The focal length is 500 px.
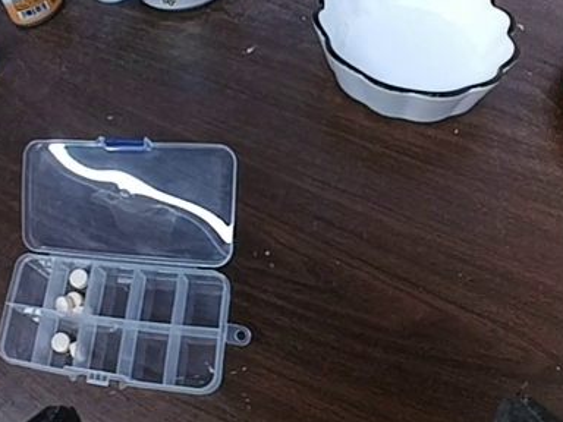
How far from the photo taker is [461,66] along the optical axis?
326 mm

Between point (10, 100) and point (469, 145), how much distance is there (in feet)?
1.12

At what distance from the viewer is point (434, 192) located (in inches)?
11.61

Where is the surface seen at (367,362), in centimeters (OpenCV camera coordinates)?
(4.5, 8.0, 25.0)

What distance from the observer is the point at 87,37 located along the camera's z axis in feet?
1.22

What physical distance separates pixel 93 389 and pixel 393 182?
212 millimetres

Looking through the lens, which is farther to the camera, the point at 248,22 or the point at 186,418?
the point at 248,22

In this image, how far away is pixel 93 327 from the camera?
0.25 metres

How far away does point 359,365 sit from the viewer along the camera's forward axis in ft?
0.82

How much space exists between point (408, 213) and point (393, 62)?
0.12 metres

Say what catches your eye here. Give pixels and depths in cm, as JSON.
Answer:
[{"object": "box", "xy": [132, 202], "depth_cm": 26.9}]

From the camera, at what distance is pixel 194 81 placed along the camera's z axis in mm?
342

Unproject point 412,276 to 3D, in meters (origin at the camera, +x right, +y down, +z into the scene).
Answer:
(0.073, 0.037, 0.271)

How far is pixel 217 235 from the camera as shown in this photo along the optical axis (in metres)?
0.26

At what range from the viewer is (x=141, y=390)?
0.809 feet

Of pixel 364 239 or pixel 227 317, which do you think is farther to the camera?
pixel 364 239

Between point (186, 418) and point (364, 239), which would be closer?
point (186, 418)

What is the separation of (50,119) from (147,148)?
0.12 m
